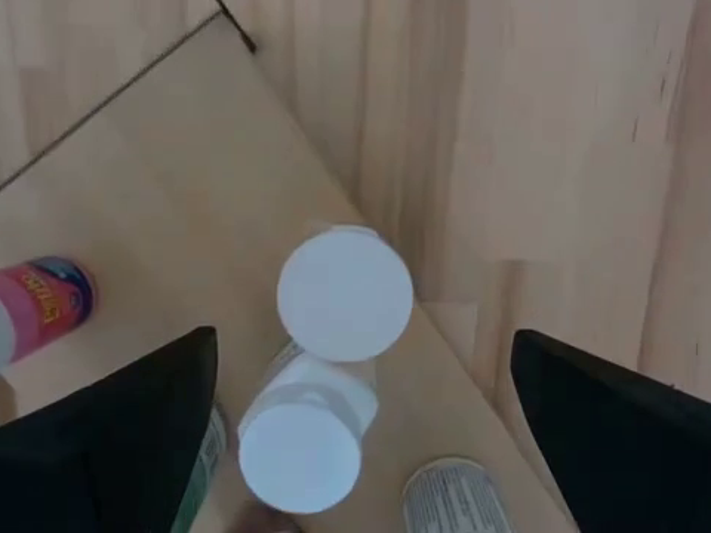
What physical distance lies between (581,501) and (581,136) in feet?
0.711

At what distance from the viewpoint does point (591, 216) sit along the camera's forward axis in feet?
0.866

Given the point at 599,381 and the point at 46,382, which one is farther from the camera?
the point at 46,382

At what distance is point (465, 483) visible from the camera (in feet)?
0.714

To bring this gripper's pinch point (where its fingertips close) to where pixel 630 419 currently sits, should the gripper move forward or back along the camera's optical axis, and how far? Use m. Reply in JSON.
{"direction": "back", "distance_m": 0.035}

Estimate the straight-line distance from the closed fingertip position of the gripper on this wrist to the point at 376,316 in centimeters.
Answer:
4.8

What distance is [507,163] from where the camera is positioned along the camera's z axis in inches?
10.19

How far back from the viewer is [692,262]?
269 millimetres

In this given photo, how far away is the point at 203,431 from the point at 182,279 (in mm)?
143

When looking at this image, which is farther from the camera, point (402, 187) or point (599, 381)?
point (402, 187)

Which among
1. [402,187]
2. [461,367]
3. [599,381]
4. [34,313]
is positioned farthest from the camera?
[402,187]

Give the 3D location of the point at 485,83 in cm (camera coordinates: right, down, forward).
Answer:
(6.7, -9.5, 25.1)

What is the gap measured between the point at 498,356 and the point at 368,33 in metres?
0.190

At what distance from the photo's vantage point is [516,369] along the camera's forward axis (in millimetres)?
110

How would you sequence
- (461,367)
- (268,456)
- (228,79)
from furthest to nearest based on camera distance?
1. (461,367)
2. (228,79)
3. (268,456)

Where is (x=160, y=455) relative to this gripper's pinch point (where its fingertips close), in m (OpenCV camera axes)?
(-0.036, 0.010, -0.035)

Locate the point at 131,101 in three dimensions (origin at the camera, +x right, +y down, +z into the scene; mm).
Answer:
(-101, -74, 210)

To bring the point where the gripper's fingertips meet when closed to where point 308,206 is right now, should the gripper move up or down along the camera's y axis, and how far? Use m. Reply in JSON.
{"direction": "up", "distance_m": 0.047}

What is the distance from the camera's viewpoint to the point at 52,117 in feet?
0.834

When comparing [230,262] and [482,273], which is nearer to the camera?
[230,262]

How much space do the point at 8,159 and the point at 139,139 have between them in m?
0.107

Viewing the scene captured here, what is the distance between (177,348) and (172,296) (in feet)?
0.485

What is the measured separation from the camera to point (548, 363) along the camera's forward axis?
95 mm

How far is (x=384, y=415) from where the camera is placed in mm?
237

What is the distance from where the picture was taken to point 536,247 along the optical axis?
0.877 ft

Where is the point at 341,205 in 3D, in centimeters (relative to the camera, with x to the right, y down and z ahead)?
(-0.7, -2.8, 21.9)
